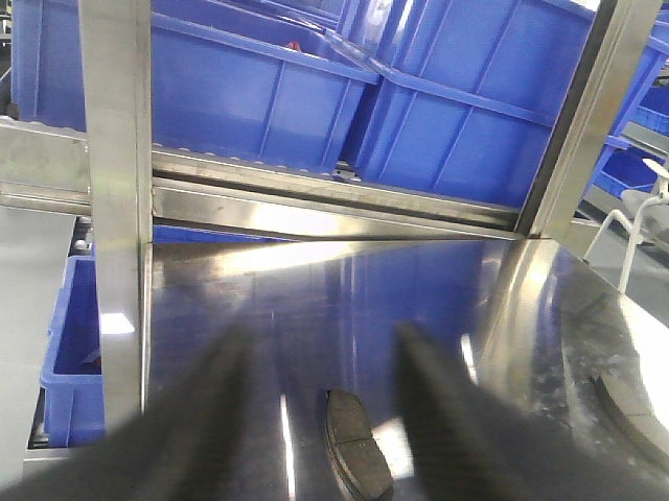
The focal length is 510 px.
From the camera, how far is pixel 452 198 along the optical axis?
0.805 meters

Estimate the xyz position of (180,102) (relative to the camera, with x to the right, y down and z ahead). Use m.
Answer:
(-0.191, -0.167, 0.695)

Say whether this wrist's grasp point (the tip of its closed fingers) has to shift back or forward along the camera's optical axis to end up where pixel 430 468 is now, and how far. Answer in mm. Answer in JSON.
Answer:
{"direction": "back", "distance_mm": 27}

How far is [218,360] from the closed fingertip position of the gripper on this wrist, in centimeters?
3.2

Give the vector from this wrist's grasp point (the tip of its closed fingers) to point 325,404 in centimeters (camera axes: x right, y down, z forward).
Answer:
(0.2, 12.0, 31.9)

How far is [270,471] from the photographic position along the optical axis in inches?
14.86

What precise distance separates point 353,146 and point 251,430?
51.3 cm

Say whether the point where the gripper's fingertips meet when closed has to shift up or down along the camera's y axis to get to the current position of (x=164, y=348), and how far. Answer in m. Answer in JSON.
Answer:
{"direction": "down", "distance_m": 0.080}

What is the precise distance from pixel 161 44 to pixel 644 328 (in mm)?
683

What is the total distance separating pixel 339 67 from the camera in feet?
2.331

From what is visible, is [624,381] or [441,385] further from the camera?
[624,381]

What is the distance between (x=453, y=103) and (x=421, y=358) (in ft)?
2.349

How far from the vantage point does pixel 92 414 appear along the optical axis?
840 mm

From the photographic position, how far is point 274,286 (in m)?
0.584

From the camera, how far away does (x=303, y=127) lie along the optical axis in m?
0.760

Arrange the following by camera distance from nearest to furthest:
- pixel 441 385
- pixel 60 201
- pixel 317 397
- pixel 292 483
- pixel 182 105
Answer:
1. pixel 441 385
2. pixel 292 483
3. pixel 317 397
4. pixel 60 201
5. pixel 182 105

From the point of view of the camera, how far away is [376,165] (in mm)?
786

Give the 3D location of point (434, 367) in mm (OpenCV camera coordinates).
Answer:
(20, 25, 94)

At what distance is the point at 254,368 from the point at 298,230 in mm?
265

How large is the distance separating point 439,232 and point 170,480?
0.736m

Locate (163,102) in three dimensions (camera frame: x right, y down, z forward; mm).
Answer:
(-211, -165, 688)

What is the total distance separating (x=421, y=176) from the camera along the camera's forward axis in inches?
32.16

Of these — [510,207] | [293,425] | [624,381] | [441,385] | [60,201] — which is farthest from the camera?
[510,207]

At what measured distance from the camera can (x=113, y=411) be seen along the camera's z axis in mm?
721

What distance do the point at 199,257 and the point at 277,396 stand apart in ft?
0.756

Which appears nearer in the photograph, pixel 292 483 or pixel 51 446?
pixel 292 483
